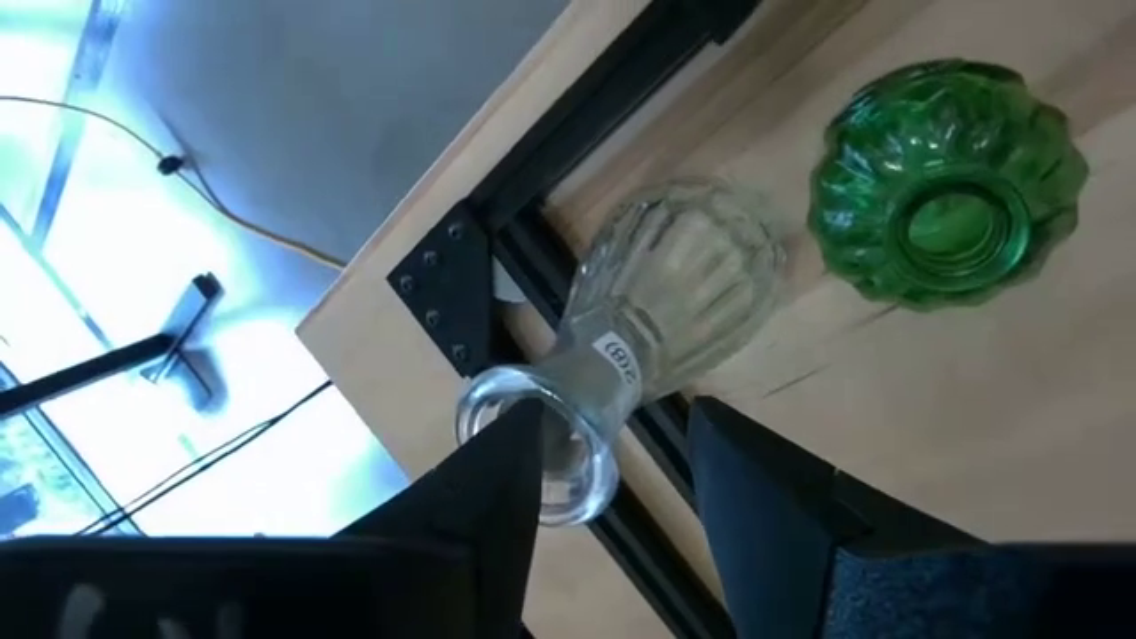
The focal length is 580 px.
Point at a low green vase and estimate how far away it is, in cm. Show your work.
Pixel: (941, 178)
Edge pixels: (850, 101), (1028, 270)
Size in pixels = sqrt((1028 - 850)^2 + (270 - 101)^2) = 245 px
Real size: about 6.0 cm
Depth = focal length * real size / size in pixels = 580 * 6.0 / 245 = 14.2 cm
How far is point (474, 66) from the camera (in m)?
1.16
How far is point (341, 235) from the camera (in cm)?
148.2
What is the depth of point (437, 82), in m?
1.21
